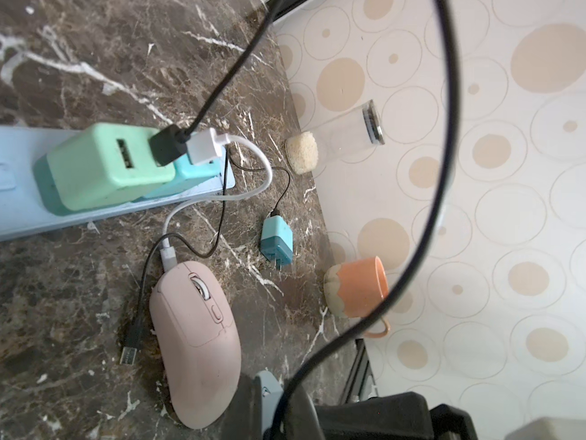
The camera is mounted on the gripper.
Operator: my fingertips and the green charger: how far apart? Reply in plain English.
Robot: 3.9 inches away.
